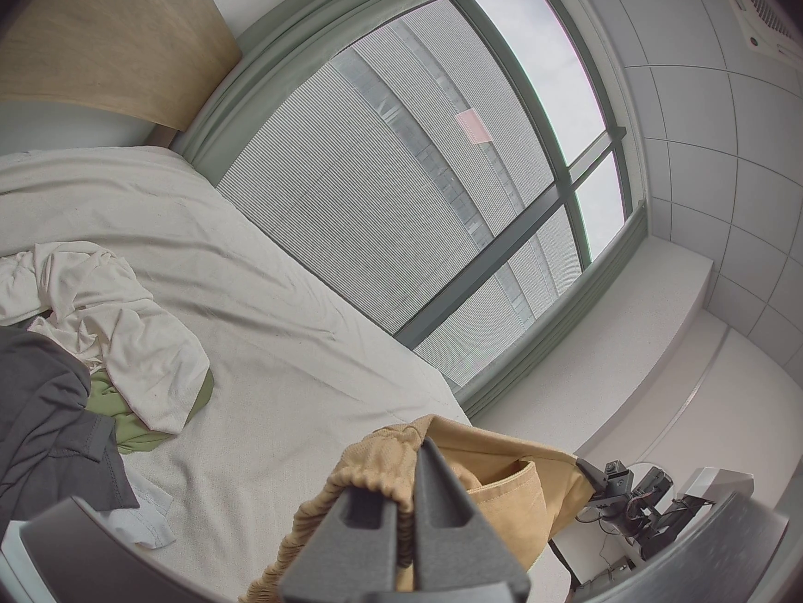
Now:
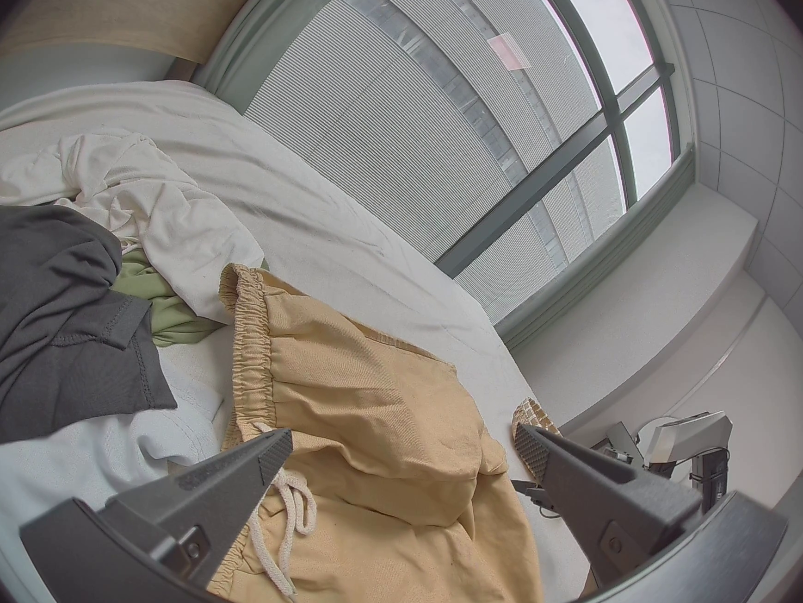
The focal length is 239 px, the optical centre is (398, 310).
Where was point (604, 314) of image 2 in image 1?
[574, 366]
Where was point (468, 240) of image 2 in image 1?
[434, 305]
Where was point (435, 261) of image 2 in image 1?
[403, 326]
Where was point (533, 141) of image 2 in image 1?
[498, 207]
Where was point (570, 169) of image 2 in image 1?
[533, 232]
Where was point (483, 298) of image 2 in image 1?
[452, 358]
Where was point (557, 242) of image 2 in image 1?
[522, 299]
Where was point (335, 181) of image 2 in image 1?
[303, 251]
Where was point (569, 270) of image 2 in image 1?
[536, 327]
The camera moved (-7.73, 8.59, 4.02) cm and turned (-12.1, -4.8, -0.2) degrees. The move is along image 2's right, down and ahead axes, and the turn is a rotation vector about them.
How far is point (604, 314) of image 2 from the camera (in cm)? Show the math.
In image 1: (574, 366)
Lens distortion: too large to triangulate
Depth by eye ≈ 155.2 cm
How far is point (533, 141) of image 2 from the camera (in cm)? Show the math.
In image 1: (498, 207)
Lens distortion: too large to triangulate
Depth by eye ≈ 110.0 cm
